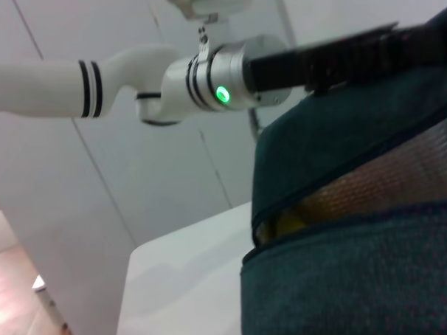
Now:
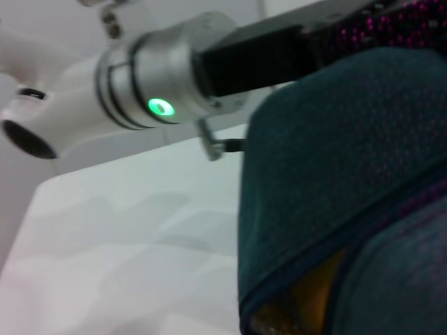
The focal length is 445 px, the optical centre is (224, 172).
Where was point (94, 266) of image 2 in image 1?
[183, 316]
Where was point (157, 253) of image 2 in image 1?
[234, 301]
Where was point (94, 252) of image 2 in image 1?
[181, 304]
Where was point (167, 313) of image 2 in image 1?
out of view
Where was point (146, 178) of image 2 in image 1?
[215, 234]
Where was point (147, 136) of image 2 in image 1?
[207, 193]
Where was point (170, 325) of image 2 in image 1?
out of view
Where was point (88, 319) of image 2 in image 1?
out of view
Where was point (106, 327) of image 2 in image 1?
out of view
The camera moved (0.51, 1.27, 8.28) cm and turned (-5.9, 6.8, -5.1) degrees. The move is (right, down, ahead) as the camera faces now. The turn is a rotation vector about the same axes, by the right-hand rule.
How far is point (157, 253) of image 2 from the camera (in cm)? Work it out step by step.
In image 1: (234, 301)
Lens distortion: small
Corrected for the turn = (234, 301) rotated by (5.9, -6.8, 5.1) degrees = (172, 251)
Shift in x = 172 - 157 = 15 px
Pixels from centre = 172 - 224 = -52 px
Depth = (focal length · move right - pixels from centre · move ahead) / shift = (445 · 0.51 - (-52) · 8.28) / 15 = (226.95 - (-430.56)) / 15 = 657.51 / 15 = 43.8 cm
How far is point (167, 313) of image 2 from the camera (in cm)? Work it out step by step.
In image 1: out of view, so can't triangulate
Depth by eye ≈ 35.0 cm
